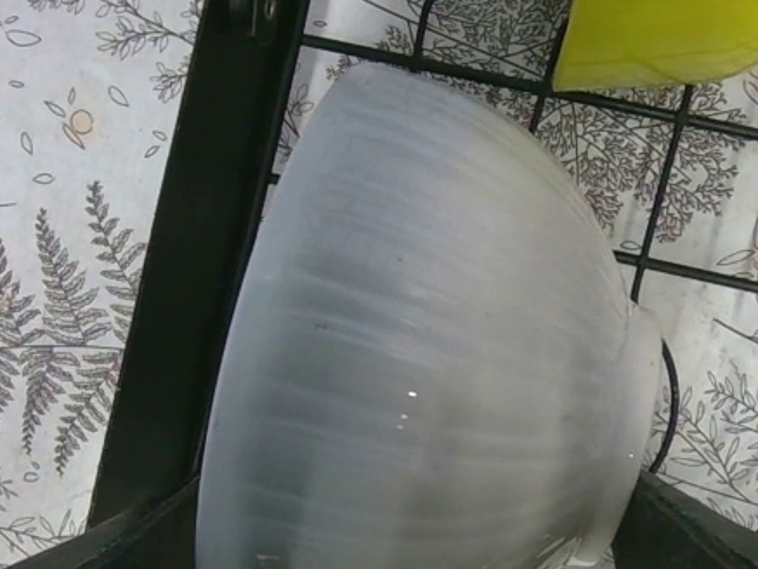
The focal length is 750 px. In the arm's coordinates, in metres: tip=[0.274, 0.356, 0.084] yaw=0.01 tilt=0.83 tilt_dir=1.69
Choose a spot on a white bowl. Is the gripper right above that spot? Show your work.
White bowl: at (437, 387)
Going straight down, the gripper lands at: (417, 484)
Offset right in the image: about 0.009 m
Offset up in the image: about 0.021 m
Image right, in the arm's axes = (cos(yaw), sin(yaw)) = (cos(0.01), sin(0.01)) = (1.000, 0.010)
Image up, in the arm's axes = (-sin(yaw), cos(yaw)) = (-0.010, 1.000)
Move = offset right * image right + offset up * image up = 0.009 * (1.000, 0.010) + 0.021 * (-0.010, 1.000) = (0.009, 0.021) m
Target = tip + move = (0.274, 0.356) + (0.009, 0.021) = (0.283, 0.377) m
Length of the move = sqrt(0.009^2 + 0.021^2) = 0.023 m
Lined up (within 0.02 m)? 0.023 >= 0.02, so no
